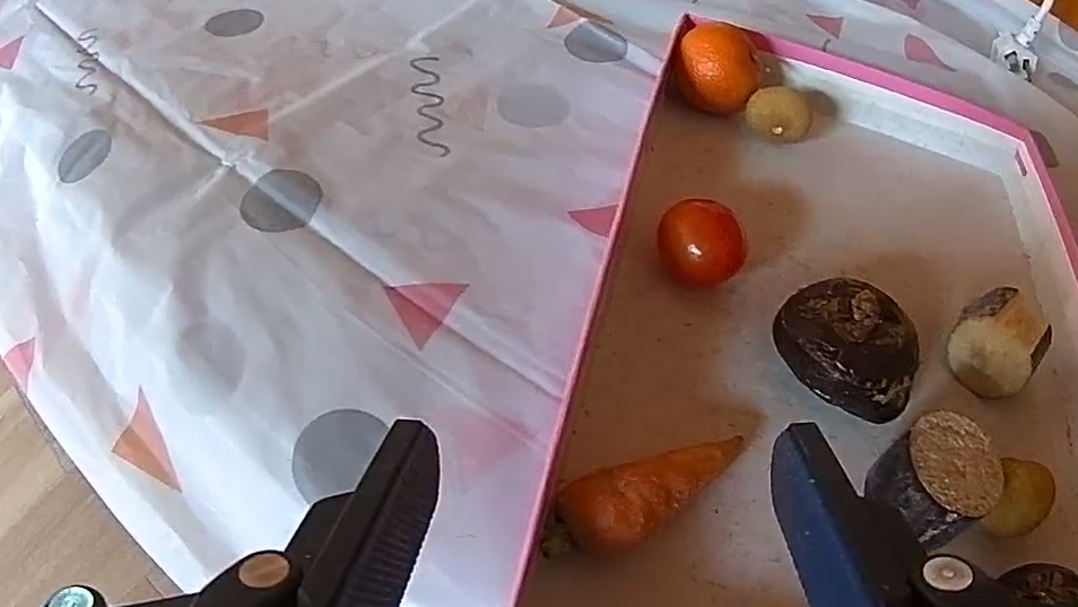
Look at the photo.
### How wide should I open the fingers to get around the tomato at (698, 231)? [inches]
Best guess: 1.1 inches.

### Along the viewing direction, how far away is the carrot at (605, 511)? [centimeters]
The carrot at (605, 511) sits about 14.9 centimeters away.

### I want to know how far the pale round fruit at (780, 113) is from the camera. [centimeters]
About 27.2 centimeters from the camera.

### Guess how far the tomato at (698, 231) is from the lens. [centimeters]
It's roughly 21.2 centimeters from the lens.

